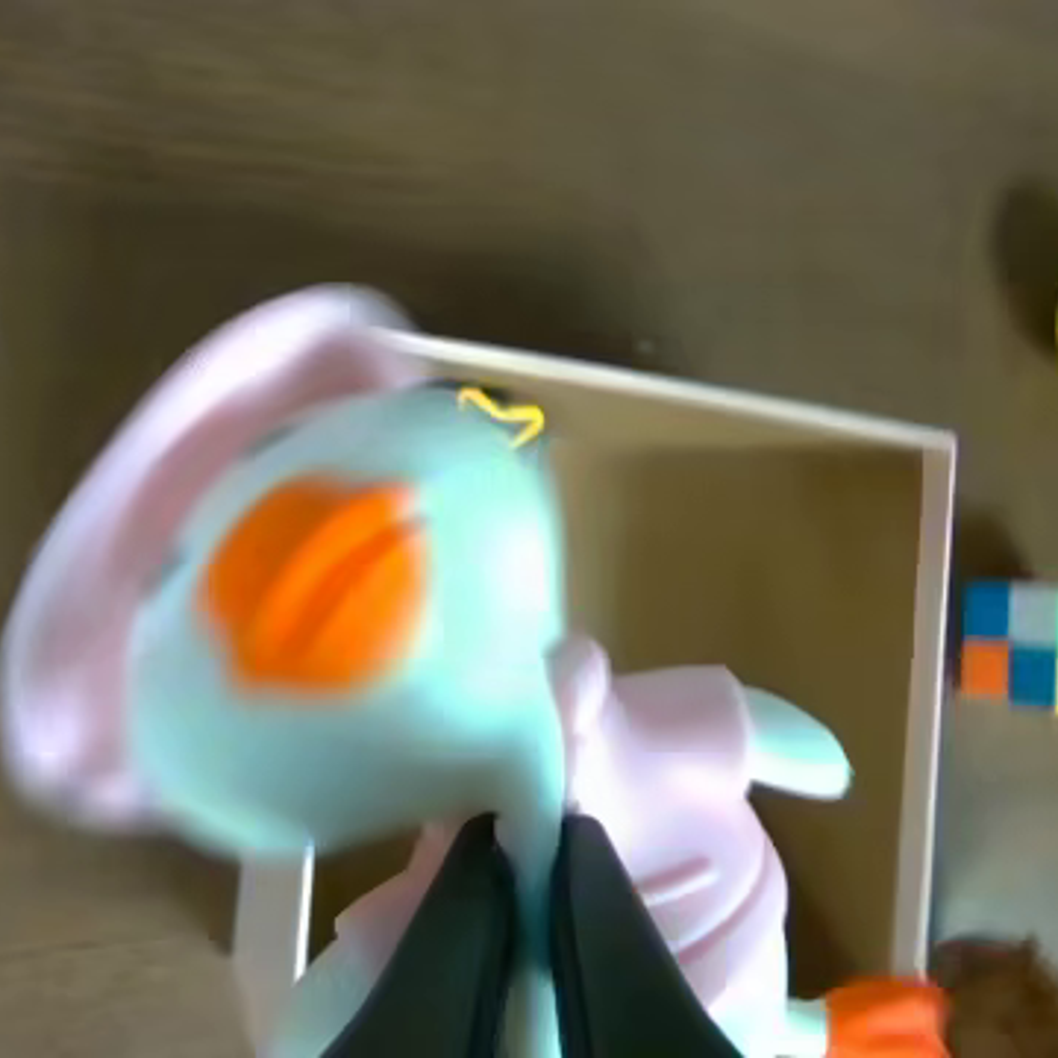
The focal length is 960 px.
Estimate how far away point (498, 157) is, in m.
0.350
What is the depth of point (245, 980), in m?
0.301
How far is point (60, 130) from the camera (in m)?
0.293
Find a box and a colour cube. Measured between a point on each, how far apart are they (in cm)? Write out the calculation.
Box: at (756, 504), depth ≈ 37.5 cm
Colour cube: at (1050, 633), depth ≈ 38.9 cm
Offset in the image plane ≈ 13.5 cm
Depth offset = 38.9 - 37.5 = 1.4 cm
Total distance = √(offset in the image plane² + depth offset²) = √(13.5² + 1.4²) = 13.6 cm
